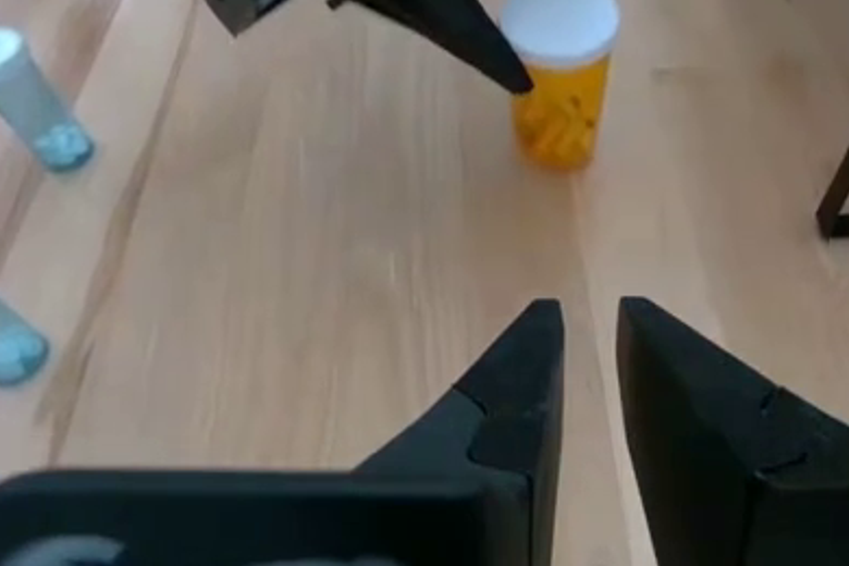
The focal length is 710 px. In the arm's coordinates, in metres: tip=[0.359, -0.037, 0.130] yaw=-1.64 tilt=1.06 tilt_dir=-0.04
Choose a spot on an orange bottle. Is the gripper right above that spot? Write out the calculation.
Orange bottle: pixel (560, 79)
Going straight down, the gripper lands at: (571, 555)
Gap right in the picture ≈ 0.001 m
Gap up in the picture ≈ 0.150 m
Picture right, in the arm's axes = (cos(yaw), sin(yaw)) = (cos(-1.64), sin(-1.64)) = (-0.069, -0.998)
Picture up, in the arm's axes = (-sin(yaw), cos(yaw)) = (0.998, -0.069)
Move = gap right × picture right + gap up × picture up = 0.001 × (-0.069, -0.998) + 0.150 × (0.998, -0.069) = (0.150, -0.011) m
Target = tip + move = (0.359, -0.037) + (0.150, -0.011) = (0.509, -0.048) m
Distance to move = √(0.150² + (-0.011)²) = 0.150 m
Lined up (within 0.02 m)? 0.150 ≥ 0.02, so no
